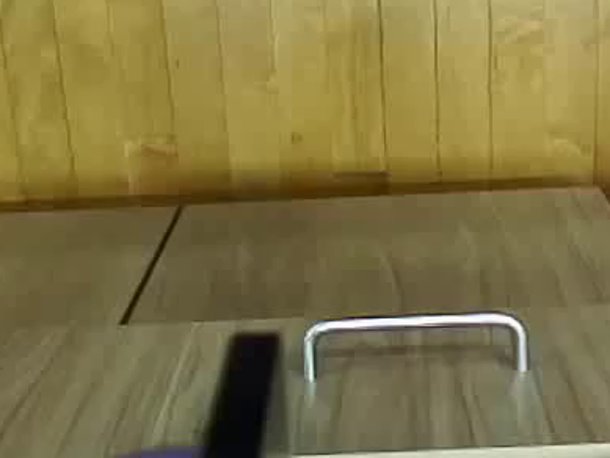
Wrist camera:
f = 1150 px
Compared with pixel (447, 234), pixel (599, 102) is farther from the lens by 0.21 metres.
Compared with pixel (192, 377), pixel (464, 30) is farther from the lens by 0.68 metres.
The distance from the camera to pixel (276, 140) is 1.30 metres.
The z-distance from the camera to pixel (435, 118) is 1.28 metres.
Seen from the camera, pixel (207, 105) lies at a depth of 1.29 metres.
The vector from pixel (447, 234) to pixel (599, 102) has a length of 0.32 metres.
